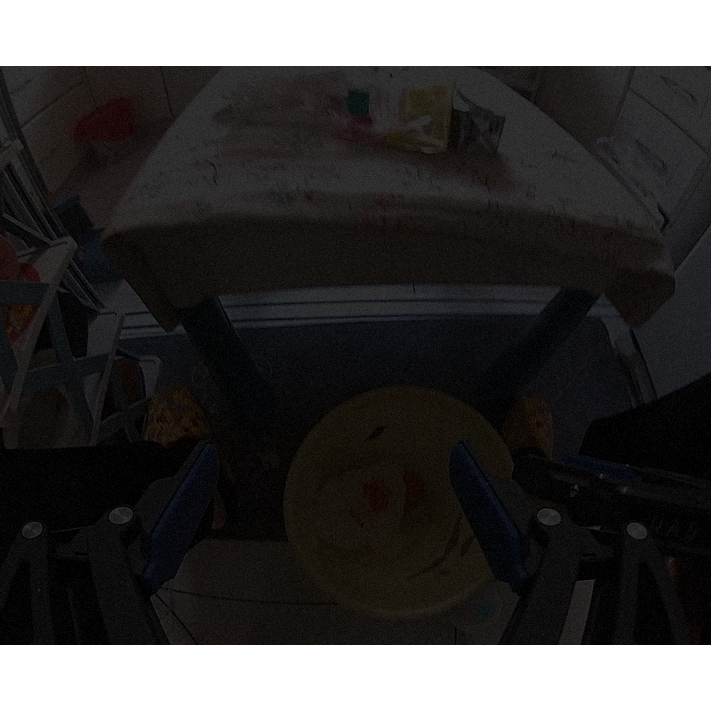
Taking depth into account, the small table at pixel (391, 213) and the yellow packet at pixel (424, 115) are 12.5 centimeters apart.
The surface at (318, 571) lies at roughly 24.4 centimeters from the camera.
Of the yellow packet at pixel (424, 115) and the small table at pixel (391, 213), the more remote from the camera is the yellow packet.
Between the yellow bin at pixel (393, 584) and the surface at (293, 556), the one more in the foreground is the yellow bin at pixel (393, 584).
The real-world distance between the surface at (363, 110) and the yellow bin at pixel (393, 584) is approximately 48.4 centimeters.
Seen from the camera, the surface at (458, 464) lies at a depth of 11.0 centimeters.
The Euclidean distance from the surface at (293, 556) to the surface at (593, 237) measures 55.4 centimeters.
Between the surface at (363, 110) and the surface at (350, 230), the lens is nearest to the surface at (350, 230).
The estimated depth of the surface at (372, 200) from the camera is 20.5 centimeters.
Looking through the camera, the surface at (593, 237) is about 22.4 centimeters away.
